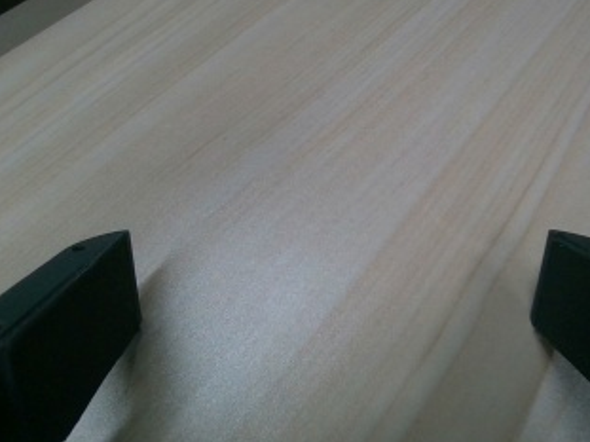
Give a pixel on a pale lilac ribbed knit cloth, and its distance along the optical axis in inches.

This photo doesn't show any pale lilac ribbed knit cloth.

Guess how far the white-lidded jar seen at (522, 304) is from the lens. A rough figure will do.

I don't see a white-lidded jar.

